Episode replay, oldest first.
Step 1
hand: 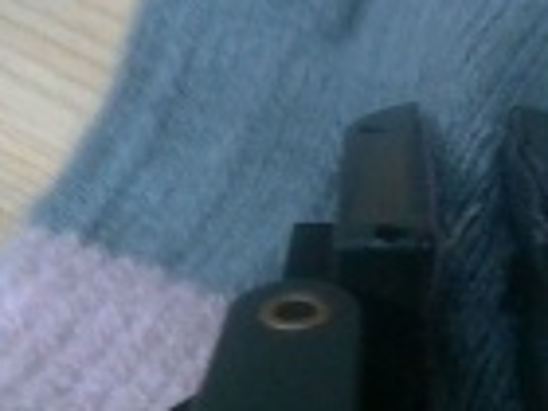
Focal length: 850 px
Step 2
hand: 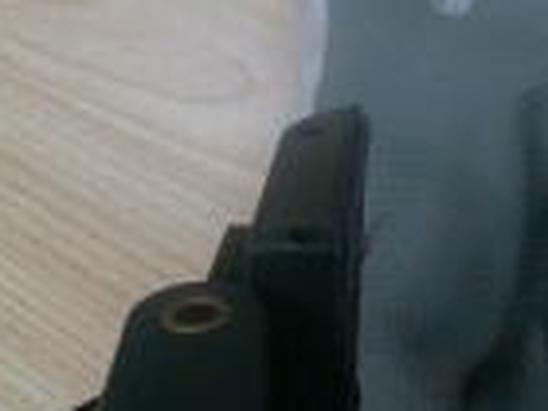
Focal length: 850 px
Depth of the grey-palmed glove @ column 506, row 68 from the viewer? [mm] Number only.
128
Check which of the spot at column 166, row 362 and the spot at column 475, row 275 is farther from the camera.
spot at column 475, row 275
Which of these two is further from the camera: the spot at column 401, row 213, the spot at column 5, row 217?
spot at column 5, row 217
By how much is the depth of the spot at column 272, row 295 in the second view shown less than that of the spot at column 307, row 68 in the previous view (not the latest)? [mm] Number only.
41
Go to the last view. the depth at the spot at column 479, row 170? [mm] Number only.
115
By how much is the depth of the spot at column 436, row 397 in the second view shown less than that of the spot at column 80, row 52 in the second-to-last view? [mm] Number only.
61
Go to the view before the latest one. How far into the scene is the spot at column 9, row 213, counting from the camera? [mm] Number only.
147
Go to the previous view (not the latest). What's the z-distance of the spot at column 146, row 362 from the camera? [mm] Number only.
109
